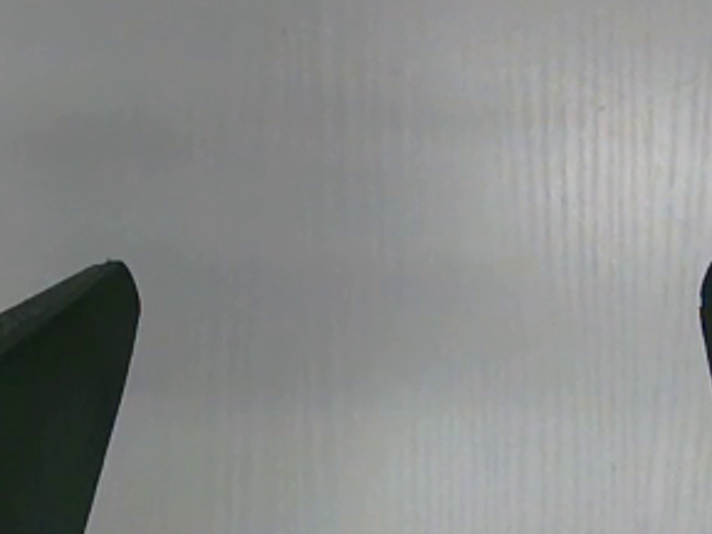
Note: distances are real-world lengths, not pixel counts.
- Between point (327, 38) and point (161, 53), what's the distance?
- 0.049 metres
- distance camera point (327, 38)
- 0.281 metres
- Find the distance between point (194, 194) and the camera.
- 0.289 metres
